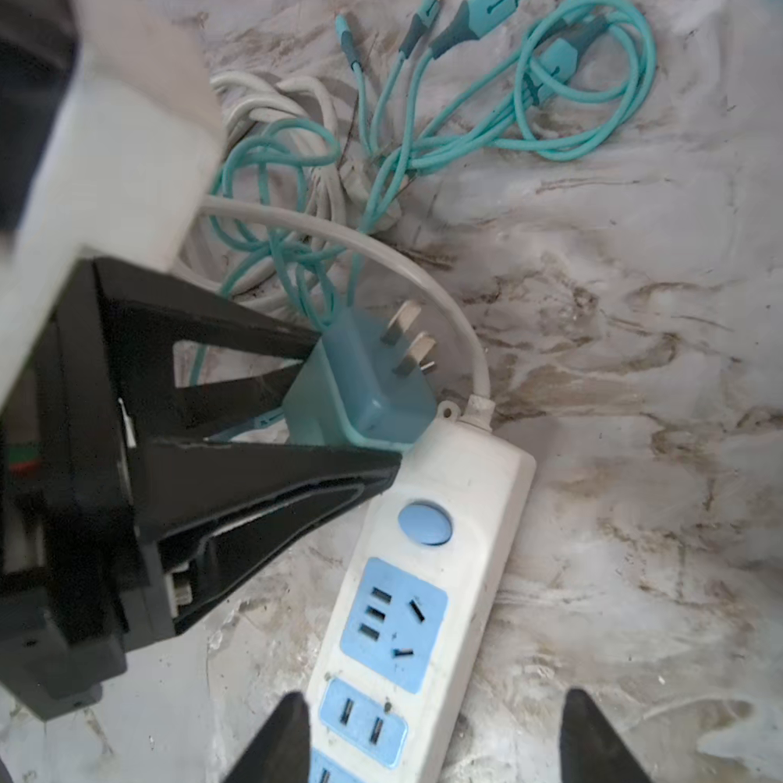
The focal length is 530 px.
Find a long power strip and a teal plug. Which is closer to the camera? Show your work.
Long power strip: pixel (423, 577), depth ≈ 18.3 cm
Teal plug: pixel (360, 398), depth ≈ 15.6 cm
Compare the depths: 15.6 < 18.3
Closer: teal plug
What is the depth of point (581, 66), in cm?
22.9
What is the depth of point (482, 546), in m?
0.177
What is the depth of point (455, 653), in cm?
17.5
